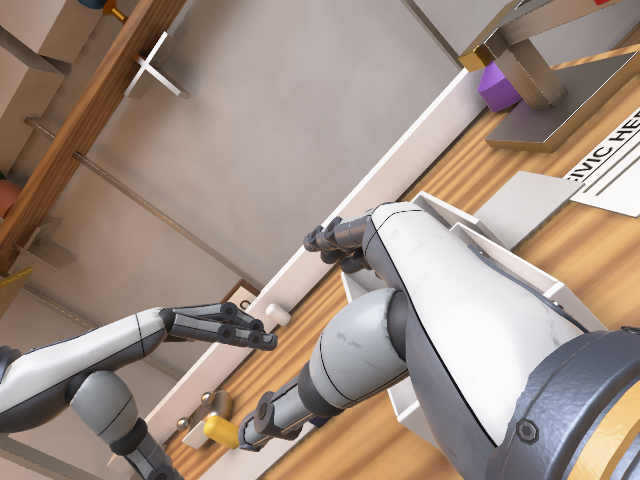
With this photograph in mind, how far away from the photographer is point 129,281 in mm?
2097

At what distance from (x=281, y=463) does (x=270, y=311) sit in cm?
37.4

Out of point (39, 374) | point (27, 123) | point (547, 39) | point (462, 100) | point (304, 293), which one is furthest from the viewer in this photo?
point (547, 39)

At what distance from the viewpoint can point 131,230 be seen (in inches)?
78.12

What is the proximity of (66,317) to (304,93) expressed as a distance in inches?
77.54

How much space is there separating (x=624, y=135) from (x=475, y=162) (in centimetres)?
25.5

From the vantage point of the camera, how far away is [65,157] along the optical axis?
1.593 metres

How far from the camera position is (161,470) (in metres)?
0.210

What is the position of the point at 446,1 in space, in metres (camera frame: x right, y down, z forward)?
(0.674, -1.271, 1.677)

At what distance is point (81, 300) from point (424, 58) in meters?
2.638

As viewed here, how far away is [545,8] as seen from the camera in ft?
1.185

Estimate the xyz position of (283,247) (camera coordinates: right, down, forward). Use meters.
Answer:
(-0.242, 0.050, 2.083)

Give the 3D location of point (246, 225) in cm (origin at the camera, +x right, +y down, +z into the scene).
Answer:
(-47.1, -9.3, 201.9)

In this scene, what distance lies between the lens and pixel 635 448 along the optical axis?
46mm

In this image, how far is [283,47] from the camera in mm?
1703

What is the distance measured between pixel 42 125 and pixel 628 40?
315.5cm

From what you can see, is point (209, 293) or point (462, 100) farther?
point (209, 293)

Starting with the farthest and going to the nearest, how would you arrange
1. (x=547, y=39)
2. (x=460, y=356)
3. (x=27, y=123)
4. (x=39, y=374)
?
(x=547, y=39) → (x=27, y=123) → (x=39, y=374) → (x=460, y=356)

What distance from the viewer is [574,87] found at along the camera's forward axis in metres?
0.486

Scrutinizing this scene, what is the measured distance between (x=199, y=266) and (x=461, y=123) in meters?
1.820

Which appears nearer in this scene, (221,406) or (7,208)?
(221,406)

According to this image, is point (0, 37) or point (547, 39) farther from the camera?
point (547, 39)

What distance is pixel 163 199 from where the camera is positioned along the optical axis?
1.933 meters
